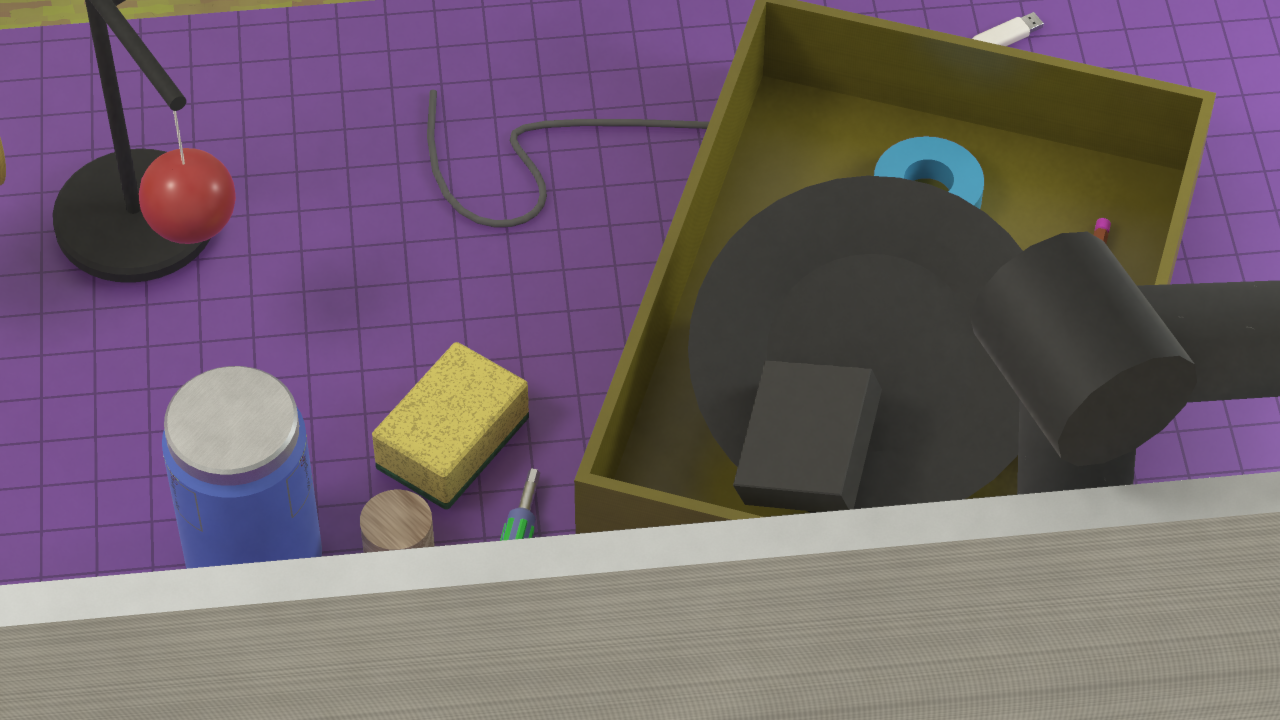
Q: From the sponge seen at x=451, y=425, how far is the box seen at x=808, y=437? Answer in centimeters.
A: 22 cm
Q: Check which of the cylinder seen at x=396, y=522 and the spot at pixel x=76, y=6 is farther from the camera.
A: The spot at pixel x=76, y=6
Q: what depth is the sponge seen at x=451, y=425 at
Answer in centimeters.
A: 195 cm
Q: What's the range from the camera to the box seen at x=808, y=437? Answer in centimeters.
A: 188 cm
Q: distance from camera to the spot at pixel x=690, y=270? Answer in centimeters.
A: 206 cm
Q: How far back from the lens is the spot at pixel x=267, y=430? Answer in centimeters.
A: 181 cm
Q: camera to the spot at pixel x=825, y=88 distance pls
Answer in centimeters.
A: 215 cm
